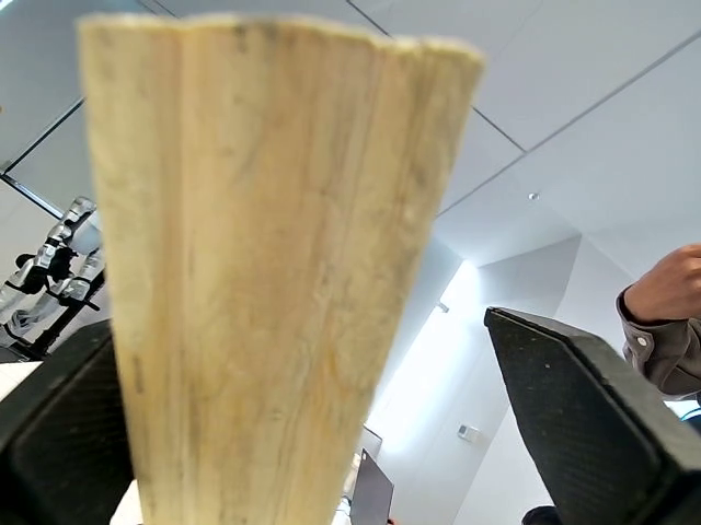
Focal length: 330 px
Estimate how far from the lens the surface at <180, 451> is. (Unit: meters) 0.068 m.
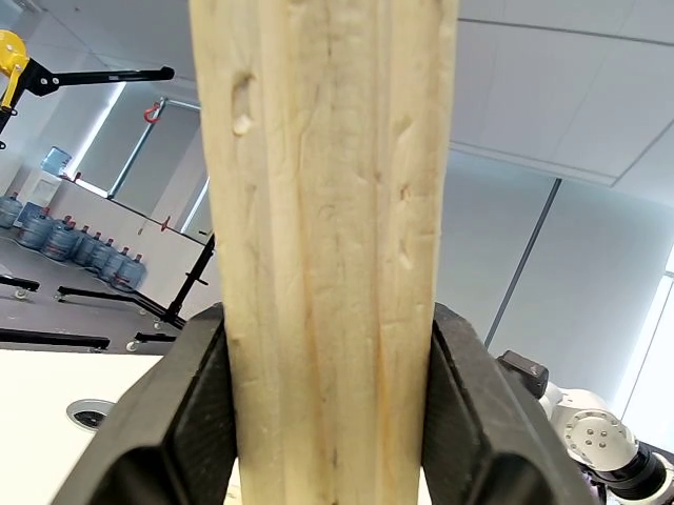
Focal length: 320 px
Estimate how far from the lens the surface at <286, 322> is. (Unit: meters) 0.065 m.
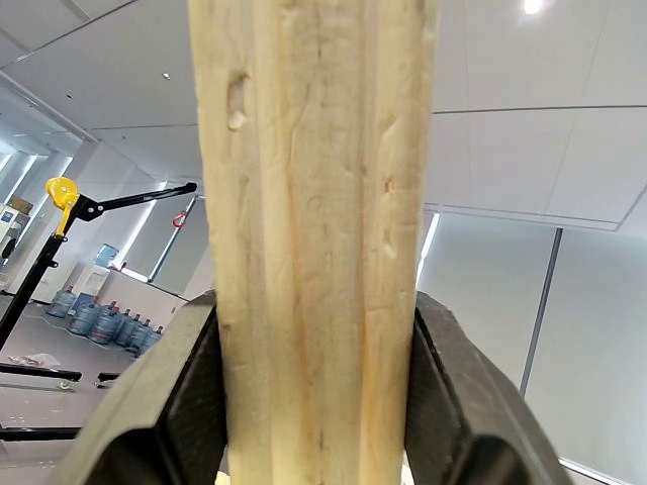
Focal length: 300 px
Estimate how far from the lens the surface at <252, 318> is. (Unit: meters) 0.067 m.
